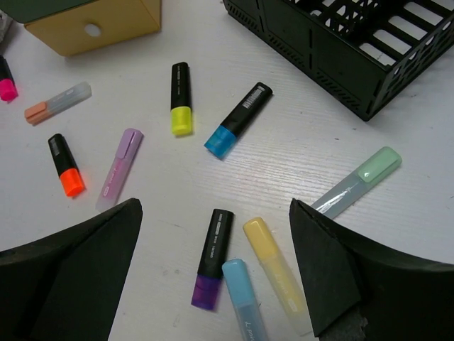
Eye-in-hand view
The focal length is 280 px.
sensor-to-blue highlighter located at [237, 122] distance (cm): 33.2
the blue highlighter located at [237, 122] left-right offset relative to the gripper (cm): 1.7 right
